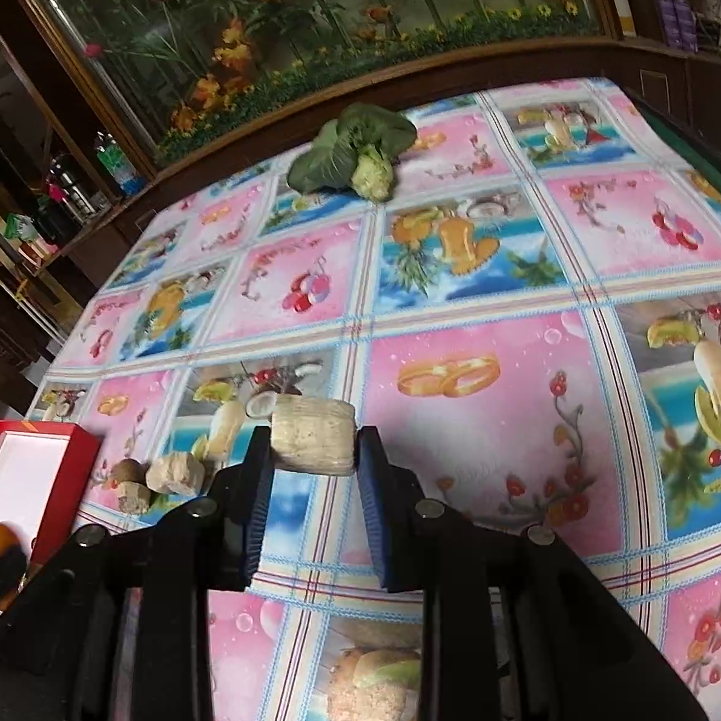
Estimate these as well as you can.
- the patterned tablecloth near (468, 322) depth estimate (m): 0.194
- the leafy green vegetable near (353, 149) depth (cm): 30.5
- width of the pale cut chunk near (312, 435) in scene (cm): 2.7
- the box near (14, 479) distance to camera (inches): 11.5
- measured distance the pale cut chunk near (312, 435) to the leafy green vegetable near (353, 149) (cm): 28.4
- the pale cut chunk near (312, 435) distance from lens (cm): 11.2
